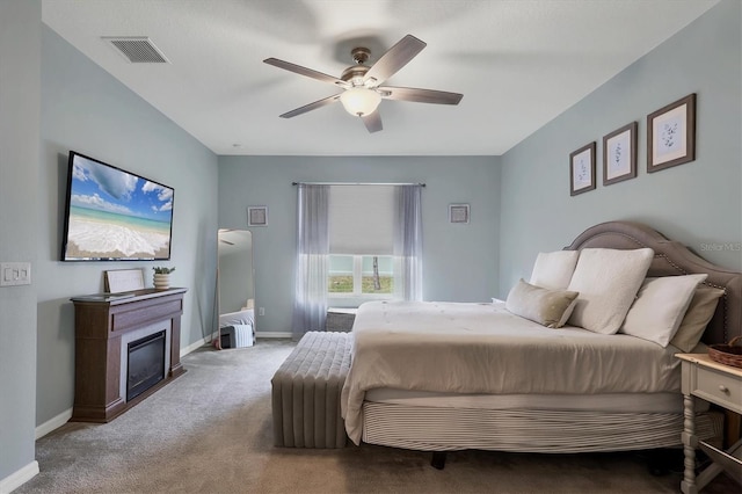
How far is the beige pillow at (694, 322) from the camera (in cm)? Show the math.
Edges: (712, 286), (681, 351)
True size ≈ 38.7 cm
Size in the image = √((712 − 681)² + (351 − 286)²) = 72 px
Focal length ≈ 360 px
Depth = focal length × true size / size in the image = 360 × 38.7 / 72 = 193.5 cm
